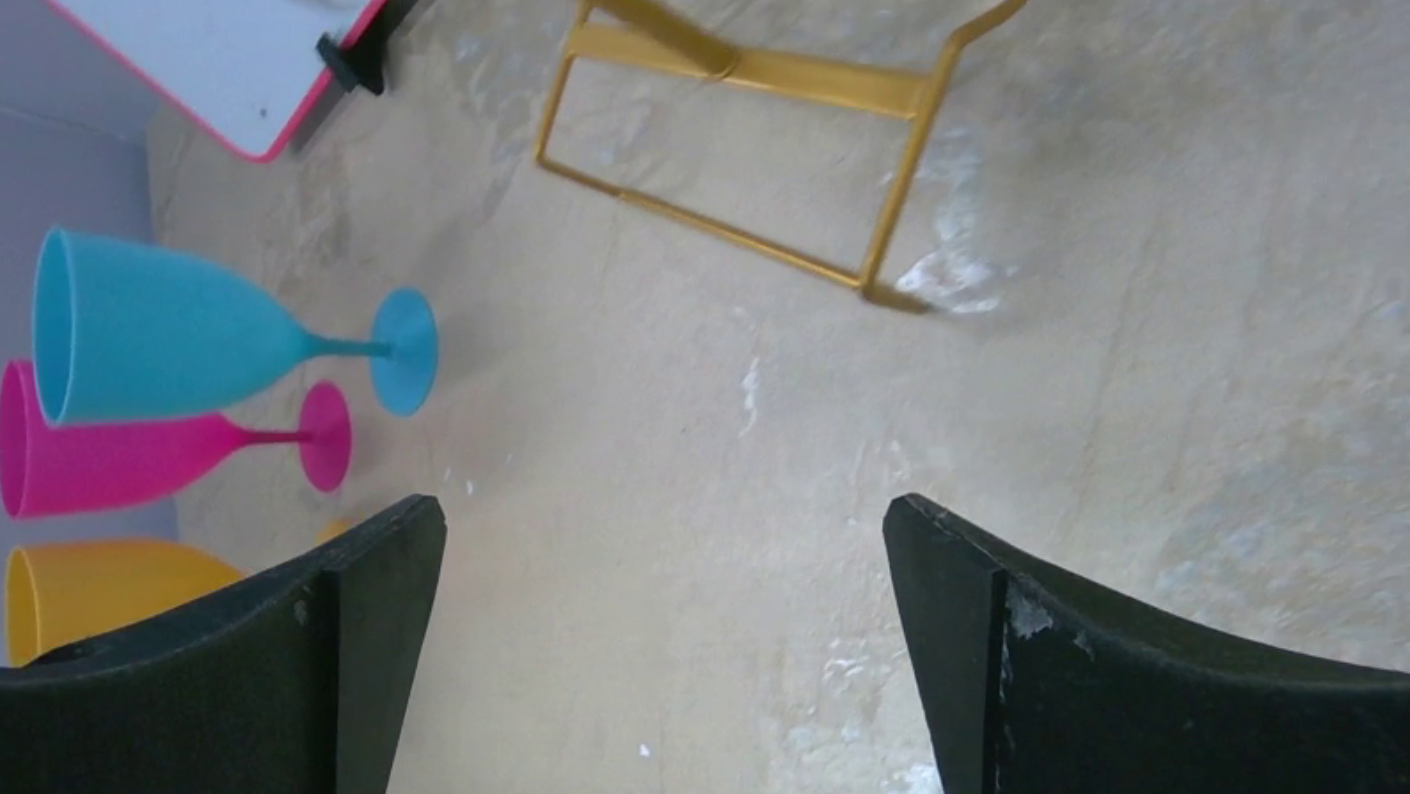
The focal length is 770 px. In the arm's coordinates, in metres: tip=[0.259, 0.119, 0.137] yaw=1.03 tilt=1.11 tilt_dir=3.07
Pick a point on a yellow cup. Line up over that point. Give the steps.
Yellow cup: pixel (84, 587)
Where the gripper would land: (938, 490)
Offset right in the image ~ -0.372 m
Offset up in the image ~ -0.054 m
Image right, in the arm's axes = (cos(yaw), sin(yaw)) = (cos(1.03), sin(1.03)) = (0.515, 0.857)
Image up, in the arm's axes = (-sin(yaw), cos(yaw)) = (-0.857, 0.515)
Move = offset right * image right + offset up * image up = -0.372 * (0.515, 0.857) + (-0.054) * (-0.857, 0.515) = (-0.145, -0.347) m
New position = tip + move = (0.259, 0.119) + (-0.145, -0.347) = (0.114, -0.228) m
Length of the move = sqrt((-0.145)**2 + (-0.347)**2) = 0.376 m
Lined up before moving (within 0.02 m)? 0.376 >= 0.02, so no
